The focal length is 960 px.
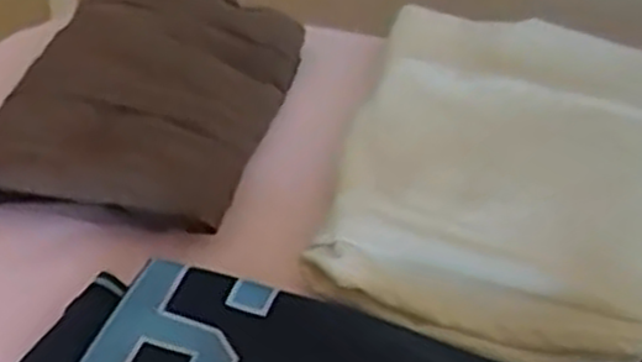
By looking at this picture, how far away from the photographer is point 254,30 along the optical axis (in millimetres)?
616

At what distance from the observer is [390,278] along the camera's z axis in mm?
448

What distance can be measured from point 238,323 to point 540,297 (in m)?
0.147

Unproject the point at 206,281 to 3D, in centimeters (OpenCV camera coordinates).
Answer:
(-5.1, 4.5, 42.7)

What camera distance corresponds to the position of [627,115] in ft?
2.004

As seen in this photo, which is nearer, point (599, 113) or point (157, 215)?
point (157, 215)

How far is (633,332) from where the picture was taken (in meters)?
0.446

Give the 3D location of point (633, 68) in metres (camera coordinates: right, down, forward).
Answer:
(0.208, -0.075, 0.656)

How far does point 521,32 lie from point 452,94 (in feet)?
0.363

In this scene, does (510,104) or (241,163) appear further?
(510,104)

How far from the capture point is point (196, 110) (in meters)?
0.531

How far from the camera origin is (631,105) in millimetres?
620

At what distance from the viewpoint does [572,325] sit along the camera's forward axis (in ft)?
1.474

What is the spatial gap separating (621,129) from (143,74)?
0.944ft

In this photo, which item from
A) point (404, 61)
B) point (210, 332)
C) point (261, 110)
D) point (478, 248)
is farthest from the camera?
point (404, 61)

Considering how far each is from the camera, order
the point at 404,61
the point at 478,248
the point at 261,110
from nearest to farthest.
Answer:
the point at 478,248
the point at 261,110
the point at 404,61

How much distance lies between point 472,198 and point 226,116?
142 mm

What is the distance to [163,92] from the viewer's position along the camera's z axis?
20.99 inches

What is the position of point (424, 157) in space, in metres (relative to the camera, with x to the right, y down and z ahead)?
(0.057, -0.013, 0.541)

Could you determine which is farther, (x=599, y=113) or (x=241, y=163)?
(x=599, y=113)

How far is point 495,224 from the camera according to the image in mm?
488

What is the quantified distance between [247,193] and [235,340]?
139 mm

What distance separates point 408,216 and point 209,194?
10.1cm
